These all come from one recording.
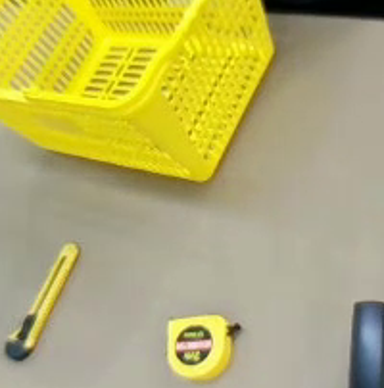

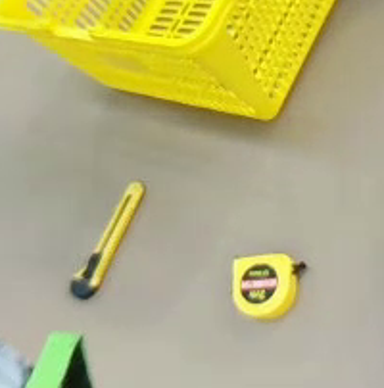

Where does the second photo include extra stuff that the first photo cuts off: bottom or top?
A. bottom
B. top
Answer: A. bottom
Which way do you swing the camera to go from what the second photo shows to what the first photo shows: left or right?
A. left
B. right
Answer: B. right
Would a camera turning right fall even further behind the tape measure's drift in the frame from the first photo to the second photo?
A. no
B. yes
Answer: A. no
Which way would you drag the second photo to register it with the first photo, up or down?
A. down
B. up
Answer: A. down
